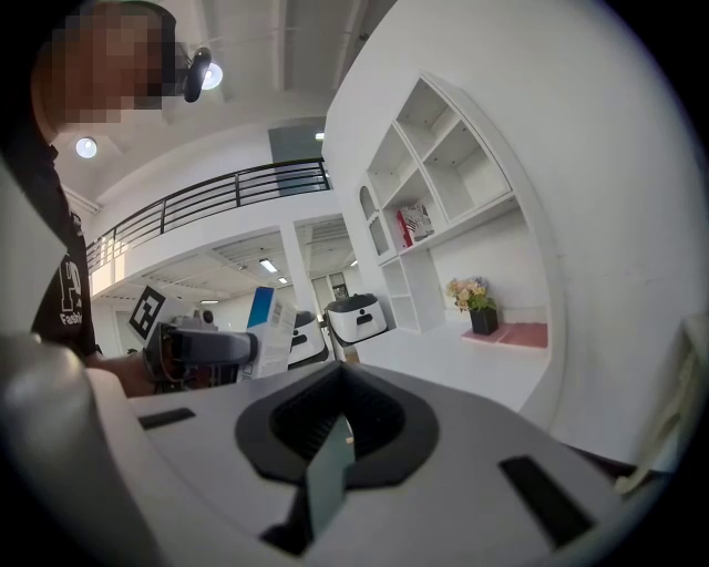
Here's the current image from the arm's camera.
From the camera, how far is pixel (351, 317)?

That's 156.0 centimeters.

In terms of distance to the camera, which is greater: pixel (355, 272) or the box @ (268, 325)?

Pixel (355, 272) is more distant.

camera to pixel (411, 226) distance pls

Approximately 92.6 centimeters.

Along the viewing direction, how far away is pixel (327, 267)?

Estimated at 510.9 centimeters.

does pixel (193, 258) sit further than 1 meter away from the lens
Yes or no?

Yes.

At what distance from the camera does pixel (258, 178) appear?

Estimated at 246.1 centimeters.

